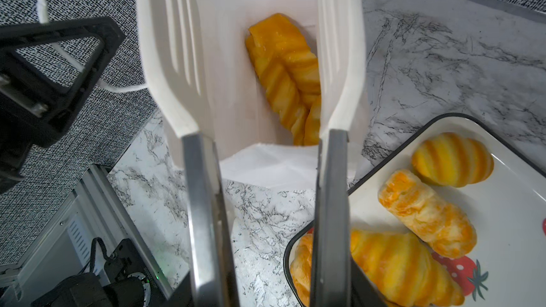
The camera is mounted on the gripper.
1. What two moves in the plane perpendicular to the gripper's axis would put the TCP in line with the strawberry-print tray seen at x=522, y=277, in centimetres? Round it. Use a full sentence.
In the tool frame, pointing the fingers straight at the strawberry-print tray seen at x=522, y=277 calls for a shift of 29 cm to the right and 18 cm down.
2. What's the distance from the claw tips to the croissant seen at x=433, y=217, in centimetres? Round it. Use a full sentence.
Distance from the claw tips to the croissant seen at x=433, y=217 is estimated at 26 cm.
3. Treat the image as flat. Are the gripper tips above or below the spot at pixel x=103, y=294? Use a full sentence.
In the image, the gripper tips are above the spot at pixel x=103, y=294.
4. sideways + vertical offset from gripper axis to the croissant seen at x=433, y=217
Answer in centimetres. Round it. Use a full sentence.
Aligning the claw with the croissant seen at x=433, y=217 in the gripper frame takes 19 cm to the right and 12 cm down.
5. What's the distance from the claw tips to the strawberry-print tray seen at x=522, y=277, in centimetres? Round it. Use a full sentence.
Distance from the claw tips to the strawberry-print tray seen at x=522, y=277 is estimated at 36 cm.
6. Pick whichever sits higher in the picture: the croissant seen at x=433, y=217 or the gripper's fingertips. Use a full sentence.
In the picture, the croissant seen at x=433, y=217 appears higher than the gripper's fingertips.
